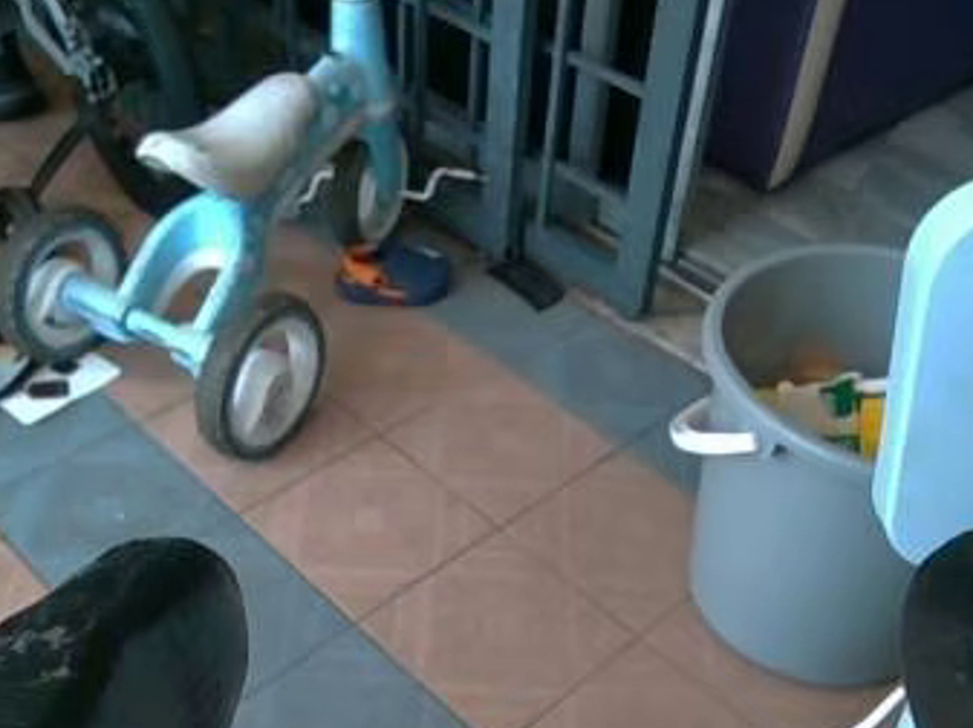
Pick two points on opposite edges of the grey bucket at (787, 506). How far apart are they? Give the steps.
Physical size ≈ 39.1 cm
Endpoints: (783, 250), (791, 680)
Size in the image = √((791 - 783)² + (680 - 250)²) = 430 px
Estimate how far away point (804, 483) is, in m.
0.926
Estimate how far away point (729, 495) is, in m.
1.010
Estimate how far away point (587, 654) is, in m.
1.104
